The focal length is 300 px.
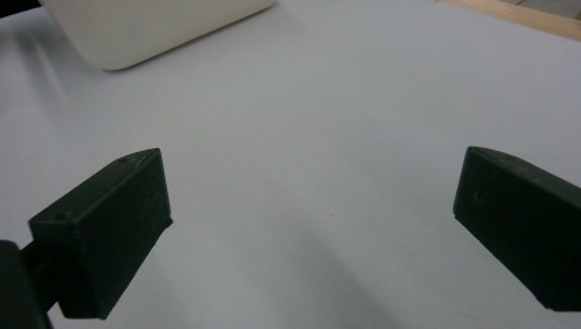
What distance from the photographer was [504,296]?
140mm

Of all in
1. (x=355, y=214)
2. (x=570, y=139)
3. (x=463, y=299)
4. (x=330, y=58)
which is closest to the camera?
(x=463, y=299)

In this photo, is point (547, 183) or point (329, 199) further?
point (329, 199)

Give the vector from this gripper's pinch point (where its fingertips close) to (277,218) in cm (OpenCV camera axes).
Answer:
(-1.6, 2.6, 6.6)

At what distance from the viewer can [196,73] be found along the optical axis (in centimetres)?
29.3

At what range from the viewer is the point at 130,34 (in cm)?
28.3

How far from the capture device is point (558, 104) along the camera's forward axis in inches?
8.86

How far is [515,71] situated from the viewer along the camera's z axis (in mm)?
257

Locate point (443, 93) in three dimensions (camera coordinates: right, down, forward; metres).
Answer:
(0.126, -0.058, 0.244)

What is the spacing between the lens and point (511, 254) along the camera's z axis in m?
0.073

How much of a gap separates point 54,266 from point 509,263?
4.03 inches

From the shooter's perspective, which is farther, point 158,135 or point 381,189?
point 158,135

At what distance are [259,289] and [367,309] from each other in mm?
54

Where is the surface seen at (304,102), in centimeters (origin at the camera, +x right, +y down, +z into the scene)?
(1.3, -5.2, 25.1)

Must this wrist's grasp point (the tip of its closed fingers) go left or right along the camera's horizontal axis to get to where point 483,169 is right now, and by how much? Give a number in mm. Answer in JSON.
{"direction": "right", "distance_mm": 43}

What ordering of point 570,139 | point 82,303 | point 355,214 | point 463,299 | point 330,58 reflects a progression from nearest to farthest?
point 82,303 < point 463,299 < point 355,214 < point 570,139 < point 330,58

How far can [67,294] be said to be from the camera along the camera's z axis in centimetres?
6.1

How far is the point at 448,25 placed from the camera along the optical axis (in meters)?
0.322

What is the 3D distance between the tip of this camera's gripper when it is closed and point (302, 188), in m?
0.080

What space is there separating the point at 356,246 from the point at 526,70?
0.231m

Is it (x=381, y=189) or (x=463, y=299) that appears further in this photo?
(x=381, y=189)

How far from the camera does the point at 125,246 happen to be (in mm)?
71

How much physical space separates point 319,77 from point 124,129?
0.572 feet

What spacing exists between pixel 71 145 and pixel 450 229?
10.90 inches

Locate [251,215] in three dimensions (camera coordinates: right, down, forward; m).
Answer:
(-0.023, 0.031, 0.181)

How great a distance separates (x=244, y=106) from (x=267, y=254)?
5.33 inches

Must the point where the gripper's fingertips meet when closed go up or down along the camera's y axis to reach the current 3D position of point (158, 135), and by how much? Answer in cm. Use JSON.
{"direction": "up", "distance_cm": 3.0}
